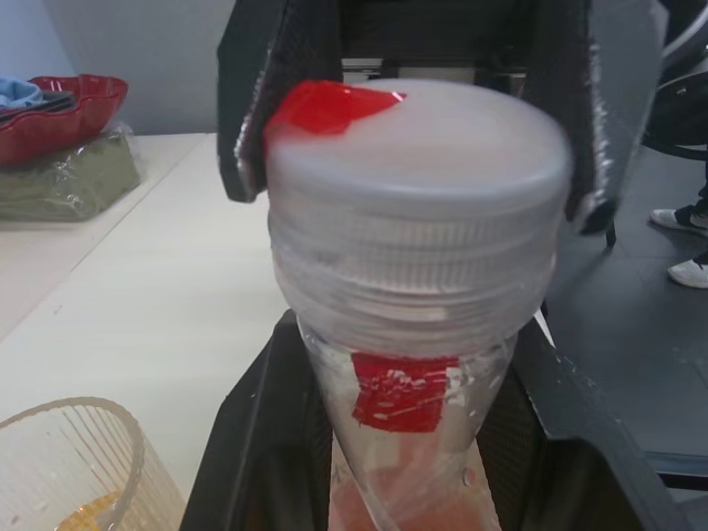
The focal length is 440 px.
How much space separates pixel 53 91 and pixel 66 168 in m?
0.15

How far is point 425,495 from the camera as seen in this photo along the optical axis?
7.4 cm

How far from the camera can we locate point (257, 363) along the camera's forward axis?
0.217ft

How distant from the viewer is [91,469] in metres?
0.16

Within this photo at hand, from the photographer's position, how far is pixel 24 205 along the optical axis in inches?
17.62

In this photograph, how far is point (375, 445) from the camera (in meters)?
0.06

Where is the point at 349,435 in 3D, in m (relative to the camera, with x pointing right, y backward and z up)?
(0.000, -0.063, -0.025)

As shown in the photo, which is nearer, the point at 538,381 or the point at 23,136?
the point at 538,381

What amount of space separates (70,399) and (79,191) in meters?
0.36

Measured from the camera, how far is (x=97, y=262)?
1.279 feet

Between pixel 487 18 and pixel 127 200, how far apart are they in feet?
1.62

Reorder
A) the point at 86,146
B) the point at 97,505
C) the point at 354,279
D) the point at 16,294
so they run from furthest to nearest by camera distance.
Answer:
the point at 86,146
the point at 16,294
the point at 97,505
the point at 354,279

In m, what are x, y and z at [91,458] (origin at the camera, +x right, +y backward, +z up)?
(-0.097, -0.160, -0.073)

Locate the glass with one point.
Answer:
[68,469]

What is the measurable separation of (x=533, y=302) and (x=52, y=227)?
0.52 metres

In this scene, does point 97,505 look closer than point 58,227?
Yes

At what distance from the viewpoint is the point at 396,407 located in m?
0.06

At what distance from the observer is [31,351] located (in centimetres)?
30.4
